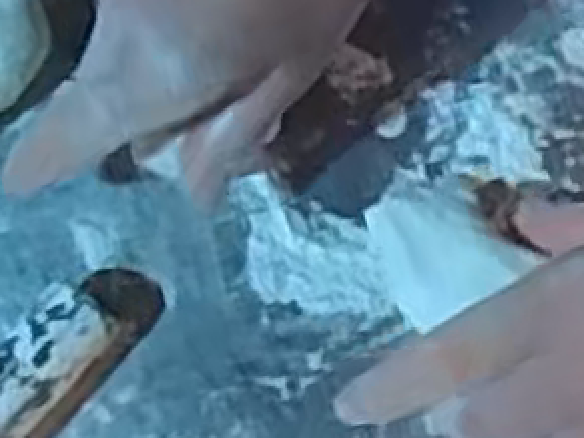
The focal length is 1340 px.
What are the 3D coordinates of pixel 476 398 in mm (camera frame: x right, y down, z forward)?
(55, 53, 404)

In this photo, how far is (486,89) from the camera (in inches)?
19.02

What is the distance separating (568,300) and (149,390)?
157mm

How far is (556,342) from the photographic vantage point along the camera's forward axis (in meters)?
0.383

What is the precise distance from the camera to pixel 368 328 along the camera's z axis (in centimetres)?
46.8

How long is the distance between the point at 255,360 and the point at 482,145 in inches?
4.37

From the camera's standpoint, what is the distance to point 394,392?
409mm

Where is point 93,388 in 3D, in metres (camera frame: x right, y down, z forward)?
(-0.069, 0.059, 0.466)

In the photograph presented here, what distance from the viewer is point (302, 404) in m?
0.464

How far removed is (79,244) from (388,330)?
0.113 metres

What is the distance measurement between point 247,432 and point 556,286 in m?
0.132

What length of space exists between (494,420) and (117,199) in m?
0.159

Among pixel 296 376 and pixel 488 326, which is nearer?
pixel 488 326

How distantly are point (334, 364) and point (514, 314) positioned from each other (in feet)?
0.308

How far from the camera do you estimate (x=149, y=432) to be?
463mm

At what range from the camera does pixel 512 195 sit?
476 mm

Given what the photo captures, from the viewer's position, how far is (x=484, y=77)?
48.4cm

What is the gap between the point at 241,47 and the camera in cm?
38.9

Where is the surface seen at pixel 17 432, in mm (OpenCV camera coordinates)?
(-91, 71, 444)
